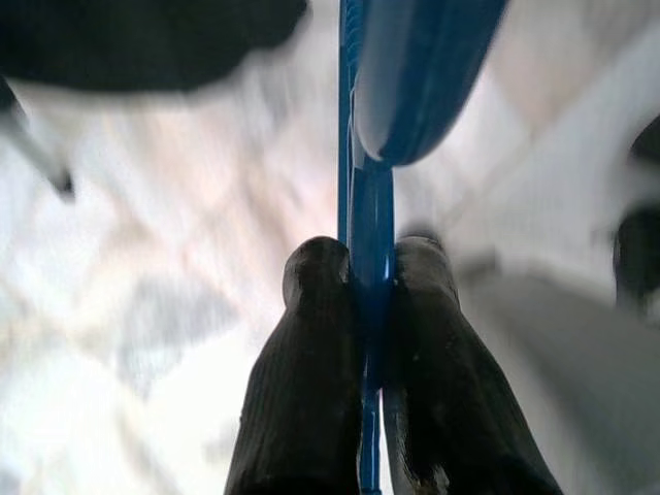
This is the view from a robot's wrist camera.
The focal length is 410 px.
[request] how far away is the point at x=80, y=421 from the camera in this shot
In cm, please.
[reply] 75cm.
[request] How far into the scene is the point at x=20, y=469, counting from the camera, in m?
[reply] 0.79m.
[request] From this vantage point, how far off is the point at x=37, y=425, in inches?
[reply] 30in.
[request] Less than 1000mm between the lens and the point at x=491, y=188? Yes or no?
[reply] Yes.
